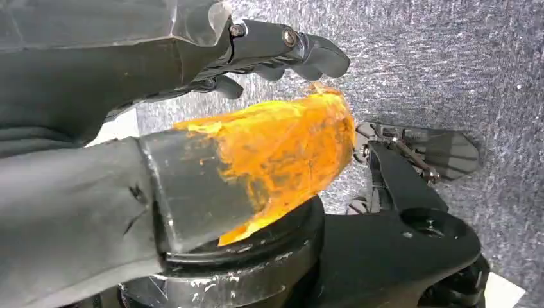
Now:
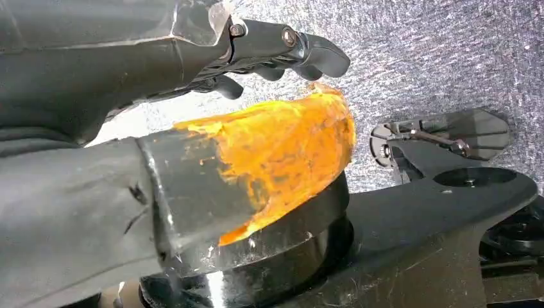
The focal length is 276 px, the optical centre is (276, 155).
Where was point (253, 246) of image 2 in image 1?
[233, 296]
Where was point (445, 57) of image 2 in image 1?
[444, 74]
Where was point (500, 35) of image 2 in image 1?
[499, 68]
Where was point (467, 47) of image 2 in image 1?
[467, 71]
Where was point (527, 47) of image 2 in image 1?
[519, 86]
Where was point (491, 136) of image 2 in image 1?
[461, 160]
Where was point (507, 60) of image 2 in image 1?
[497, 93]
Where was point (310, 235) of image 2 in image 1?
[283, 286]
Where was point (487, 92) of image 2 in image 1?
[471, 118]
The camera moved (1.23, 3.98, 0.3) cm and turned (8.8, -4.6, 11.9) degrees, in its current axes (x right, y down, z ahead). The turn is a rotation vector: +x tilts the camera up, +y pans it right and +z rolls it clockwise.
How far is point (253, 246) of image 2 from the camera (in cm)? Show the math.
Match in image 1: (233, 296)
Lens distortion: small
Corrected for the turn = (233, 296) rotated by (-8.8, 4.6, -11.9) degrees = (290, 358)
Disparity in y = 358 - 246 = 112 px
Pixels from centre = 358 - 155 = 203 px
Depth = (focal length * move down - pixels from centre * move ahead) / disparity = (276 * 3.98 - 203 * 0.3) / 112 = (1098.48 - 60.9) / 112 = 1037.58 / 112 = 9.3 cm
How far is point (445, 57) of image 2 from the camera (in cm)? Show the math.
Match in image 1: (444, 74)
Lens distortion: small
Corrected for the turn = (444, 74) rotated by (-8.8, 4.6, -11.9) degrees = (451, 80)
Disparity in y = 80 - 57 = 23 px
Pixels from centre = 80 - 155 = -75 px
Depth = (focal length * move down - pixels from centre * move ahead) / disparity = (276 * 3.98 - (-75) * 0.3) / 23 = (1098.48 - (-22.5)) / 23 = 1120.98 / 23 = 48.7 cm
